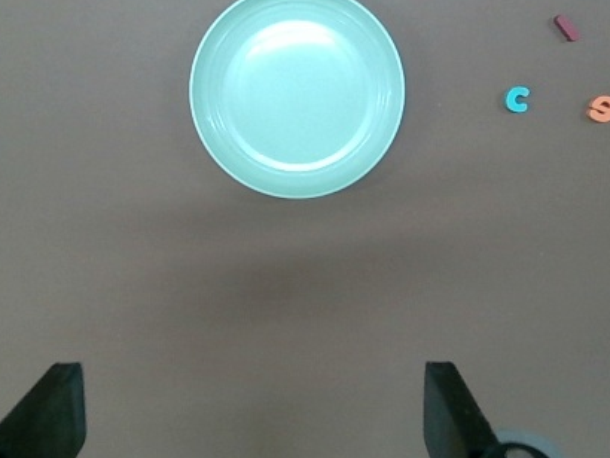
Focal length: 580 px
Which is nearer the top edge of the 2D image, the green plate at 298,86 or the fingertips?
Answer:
the green plate at 298,86
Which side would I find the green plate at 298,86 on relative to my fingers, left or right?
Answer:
right
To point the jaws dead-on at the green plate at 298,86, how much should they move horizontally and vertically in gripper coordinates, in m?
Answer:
right by 0.016, up by 0.094
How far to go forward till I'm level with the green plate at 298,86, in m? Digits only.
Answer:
0.394
